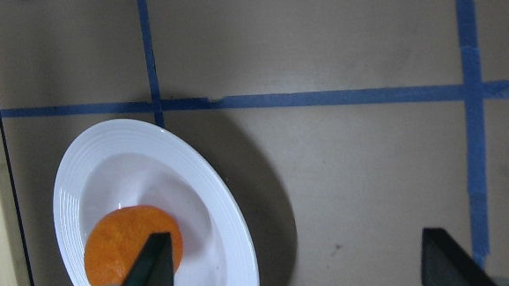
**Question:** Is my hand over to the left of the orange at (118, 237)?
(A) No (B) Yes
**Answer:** A

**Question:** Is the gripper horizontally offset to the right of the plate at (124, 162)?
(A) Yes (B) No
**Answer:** A

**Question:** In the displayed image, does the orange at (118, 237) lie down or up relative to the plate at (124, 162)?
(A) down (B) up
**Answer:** A

